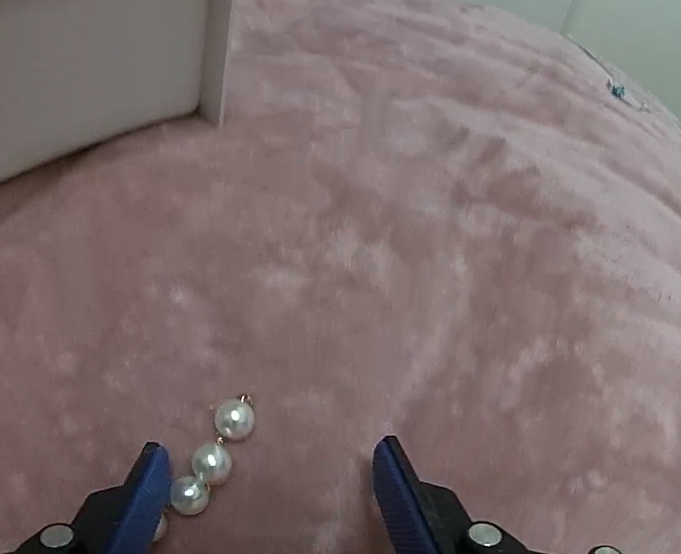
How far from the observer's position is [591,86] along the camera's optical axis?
38.0cm

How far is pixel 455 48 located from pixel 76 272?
1.191ft

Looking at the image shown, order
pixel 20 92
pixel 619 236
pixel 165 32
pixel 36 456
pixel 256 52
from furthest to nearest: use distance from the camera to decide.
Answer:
pixel 256 52
pixel 619 236
pixel 165 32
pixel 20 92
pixel 36 456

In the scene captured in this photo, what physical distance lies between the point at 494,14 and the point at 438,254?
1.662ft

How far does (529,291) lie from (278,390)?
12.0cm

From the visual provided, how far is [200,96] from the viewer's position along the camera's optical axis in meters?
0.214

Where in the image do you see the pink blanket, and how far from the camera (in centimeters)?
(456, 230), 20.1 centimeters

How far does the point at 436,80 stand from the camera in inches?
12.00

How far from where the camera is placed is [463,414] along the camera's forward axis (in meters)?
0.144

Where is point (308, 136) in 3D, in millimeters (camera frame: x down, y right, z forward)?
(-73, -15, 221)

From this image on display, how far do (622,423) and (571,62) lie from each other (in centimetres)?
44.1

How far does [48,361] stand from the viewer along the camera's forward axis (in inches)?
4.75

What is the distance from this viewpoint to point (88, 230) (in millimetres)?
156

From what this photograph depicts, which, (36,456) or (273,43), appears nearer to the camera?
(36,456)

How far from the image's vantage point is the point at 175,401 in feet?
0.413

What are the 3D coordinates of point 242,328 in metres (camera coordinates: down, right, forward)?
(0.017, -0.033, 0.146)

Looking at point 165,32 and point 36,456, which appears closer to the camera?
point 36,456

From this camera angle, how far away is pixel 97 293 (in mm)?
140
